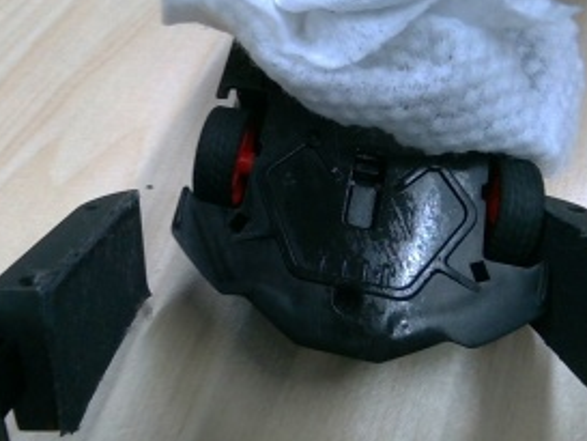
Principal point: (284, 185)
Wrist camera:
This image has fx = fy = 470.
### With axes x forward, y right, z down, give the vector in inches that goes from the camera to the wheel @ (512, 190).
(3.0, 1.5, 0.0)

### pos of the wipe relative to cam, x forward, y right, z down, in inches
(3.1, 1.0, -0.8)

